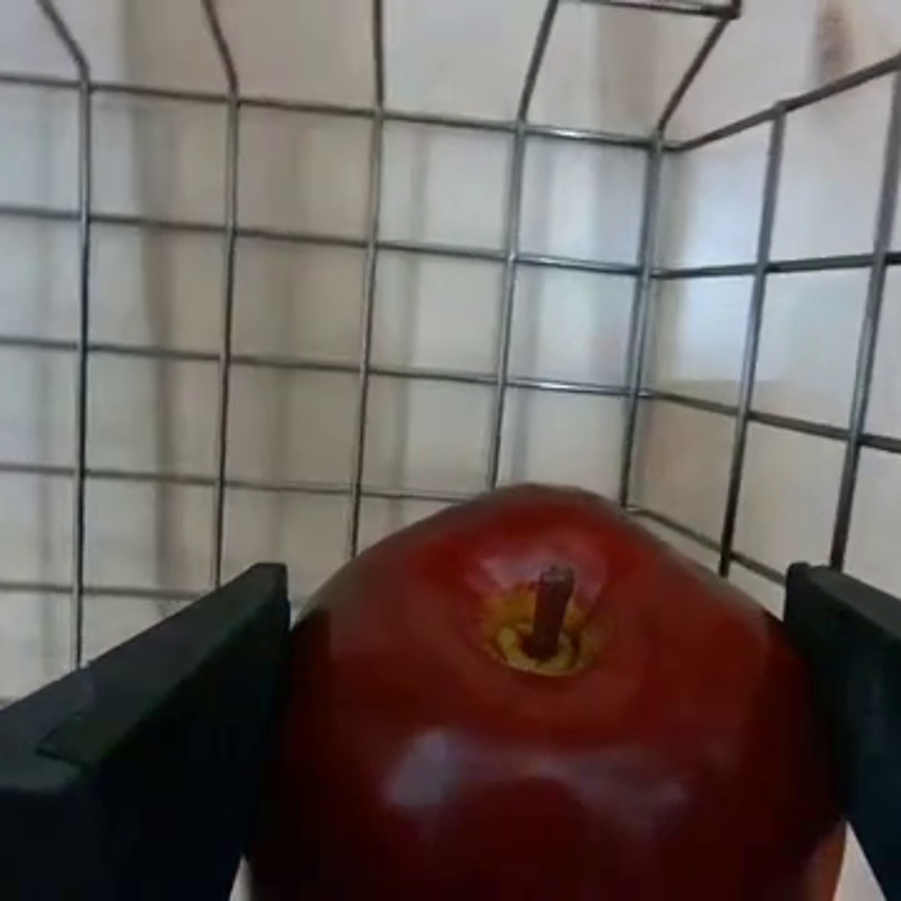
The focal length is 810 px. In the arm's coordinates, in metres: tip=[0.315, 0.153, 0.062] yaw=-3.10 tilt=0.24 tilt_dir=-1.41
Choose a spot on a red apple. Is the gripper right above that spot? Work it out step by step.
Red apple: pixel (551, 737)
Going straight down, the gripper lands at: (542, 598)
Error right in the picture ~ 0.000 m
Error up in the picture ~ -0.005 m
Picture right, in the arm's axes = (cos(yaw), sin(yaw)) = (cos(-3.10), sin(-3.10)) = (-0.999, -0.042)
Picture up, in the arm's axes = (-sin(yaw), cos(yaw)) = (0.042, -0.999)
Move = error right * picture right + error up * picture up = 0.000 * (-0.999, -0.042) + (-0.005) * (0.042, -0.999) = (0.000, 0.005) m
Goal = tip + move = (0.315, 0.153) + (0.000, 0.005) = (0.315, 0.158) m
Distance to move = sqrt(0.000**2 + 0.005**2) = 0.005 m
Lined up (within 0.02 m)? 0.005 < 0.02, so yes
